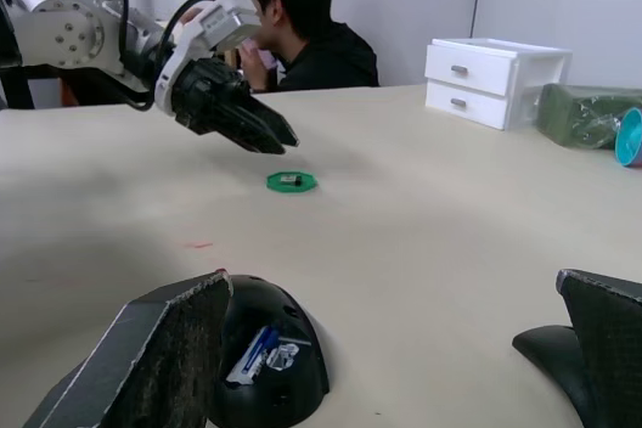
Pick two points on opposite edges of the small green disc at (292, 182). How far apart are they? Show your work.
Physical size ≈ 4.5 cm
Opposite edges: (268, 182), (316, 182)
Size in pixels = 316 - 268 = 48 px
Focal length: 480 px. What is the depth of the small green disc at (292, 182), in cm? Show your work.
Distance = focal length · physical size / size in pixels = 480 · 4.5 / 48 = 45.0 cm
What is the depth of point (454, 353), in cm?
24.8
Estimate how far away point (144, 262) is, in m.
0.318
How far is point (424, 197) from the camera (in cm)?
44.8
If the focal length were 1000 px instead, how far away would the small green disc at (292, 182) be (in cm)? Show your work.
Distance = focal length · physical size / size in pixels = 1000 · 4.5 / 48 = 93.8 cm
